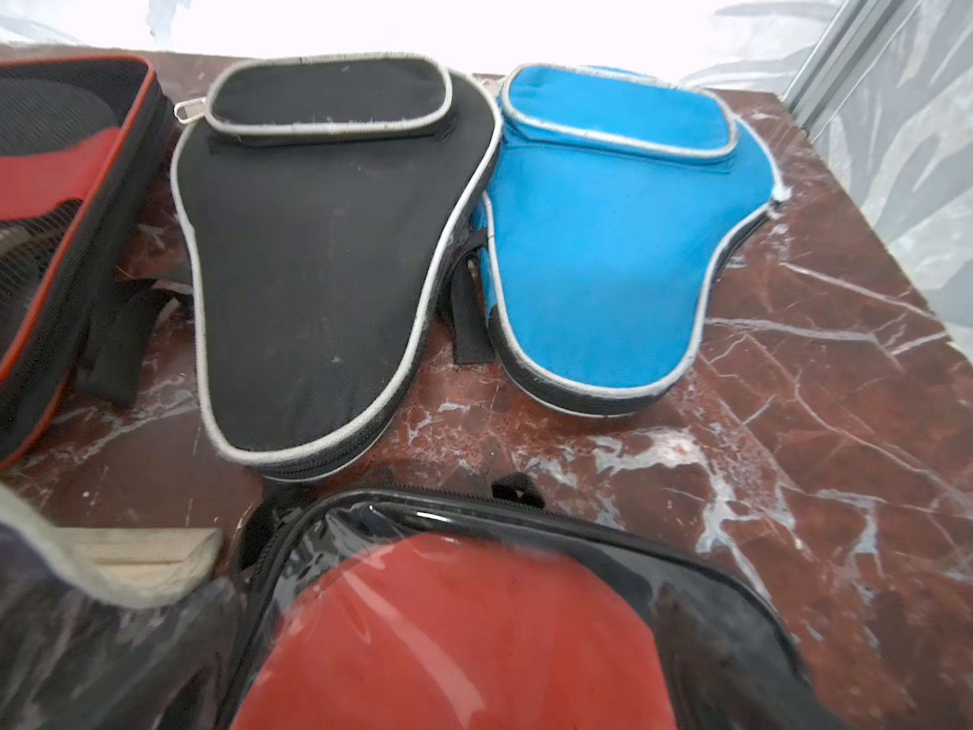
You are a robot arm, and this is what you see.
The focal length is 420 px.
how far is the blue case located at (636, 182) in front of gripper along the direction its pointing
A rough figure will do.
19 centimeters.
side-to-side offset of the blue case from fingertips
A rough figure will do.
11 centimeters to the right.
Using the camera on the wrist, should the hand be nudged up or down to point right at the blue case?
Up.
